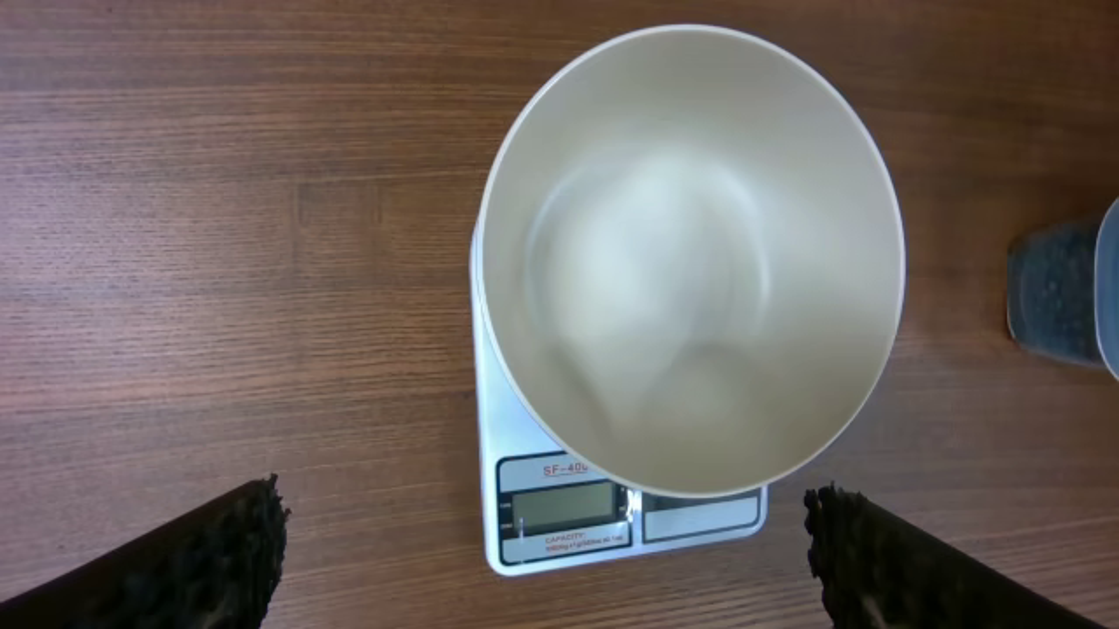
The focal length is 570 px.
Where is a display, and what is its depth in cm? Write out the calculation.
Location: (577, 505)
Edges: (512, 516), (614, 501)
Span in the image = √((614 - 512)² + (516 - 501)²) = 103 px
Real span ≈ 5.1 cm
Distance = focal length · real span / span in the image = 570 · 5.1 / 103 = 28.2 cm
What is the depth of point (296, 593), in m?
0.266
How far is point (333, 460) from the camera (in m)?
0.269
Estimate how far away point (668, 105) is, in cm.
23.2
